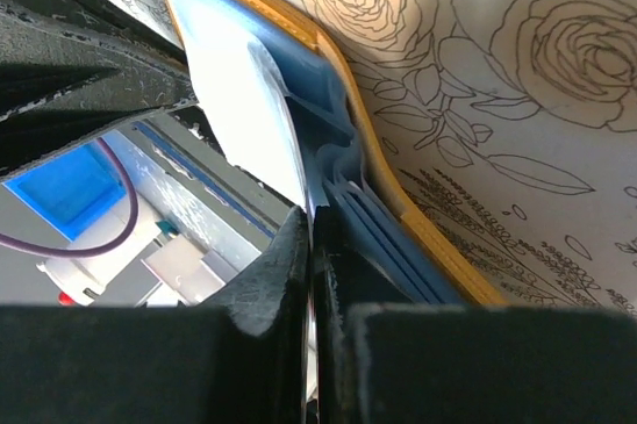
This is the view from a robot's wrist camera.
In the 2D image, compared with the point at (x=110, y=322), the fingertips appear higher.
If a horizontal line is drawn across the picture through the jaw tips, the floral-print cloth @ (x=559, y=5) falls above it.
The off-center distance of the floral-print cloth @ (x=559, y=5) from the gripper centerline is 0.034 m to the right.
